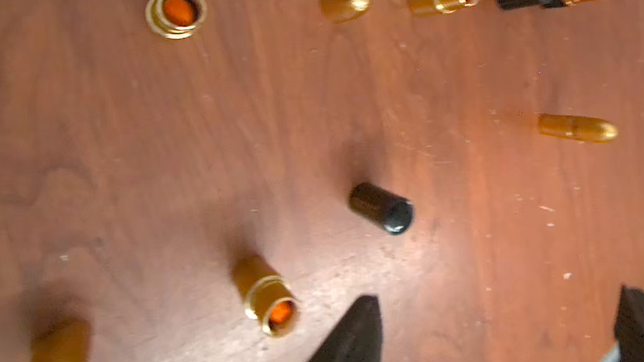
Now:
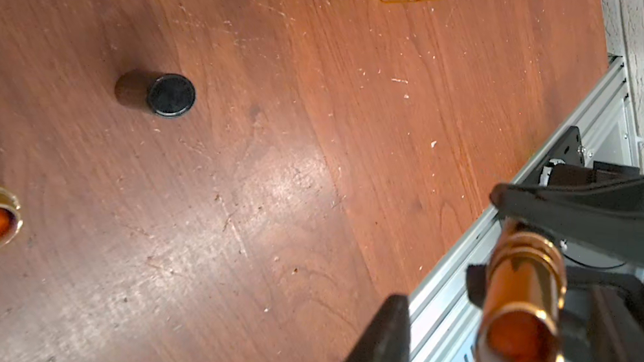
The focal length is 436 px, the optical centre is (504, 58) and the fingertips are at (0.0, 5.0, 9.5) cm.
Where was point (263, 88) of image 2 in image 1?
[444, 206]
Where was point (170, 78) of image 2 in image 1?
[401, 201]
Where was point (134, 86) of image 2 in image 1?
[366, 199]
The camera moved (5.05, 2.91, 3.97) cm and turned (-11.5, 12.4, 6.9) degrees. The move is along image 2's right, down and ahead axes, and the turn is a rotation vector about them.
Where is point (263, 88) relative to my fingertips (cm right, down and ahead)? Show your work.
Match in image 1: (444, 206)
Lens distortion: small
With the camera's turn undone = (444, 206) rotated by (11.5, -12.4, -6.9) degrees = (362, 130)
Disparity in x = 362 - 263 = 99 px
Pixels from centre = 362 - 504 = -142 px
Depth = (focal length × move right - pixels from centre × move ahead) / disparity = (436 × 5.05 - (-142) × 3.97) / 99 = (2201.8 - (-563.74)) / 99 = 2765.54 / 99 = 27.9 cm
Right of the camera = (x - centre x) × depth / focal length = (263 - 504) × 27.9 / 436 = -15.4 cm
Down from the camera = (y - centre y) × depth / focal length = (88 - 58) × 27.9 / 436 = 1.9 cm
Offset = (right, down, depth) - fingertips = (-15.4, 1.9, 27.9) - (0.0, 5.0, 9.5) = (-15.4, -3.1, 18.4) cm
Would the fingertips close on that exact spot? no
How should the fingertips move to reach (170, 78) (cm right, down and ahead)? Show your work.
Match in image 1: (401, 201)
Lens distortion: small
With the camera's turn undone = (401, 201) rotated by (11.5, -12.4, -6.9) degrees = (316, 133)
Disparity in x = 316 - 170 = 146 px
Pixels from centre = 316 - 504 = -188 px
Depth = (focal length × move right - pixels from centre × move ahead) / disparity = (436 × 5.05 - (-188) × 3.97) / 146 = (2201.8 - (-746.36)) / 146 = 2948.16 / 146 = 20.2 cm
Right of the camera = (x - centre x) × depth / focal length = (170 - 504) × 20.2 / 436 = -15.5 cm
Down from the camera = (y - centre y) × depth / focal length = (78 - 58) × 20.2 / 436 = 0.9 cm
Offset = (right, down, depth) - fingertips = (-15.5, 0.9, 20.2) - (0.0, 5.0, 9.5) = (-15.5, -4.1, 10.7) cm
Would the fingertips close on that exact spot? no
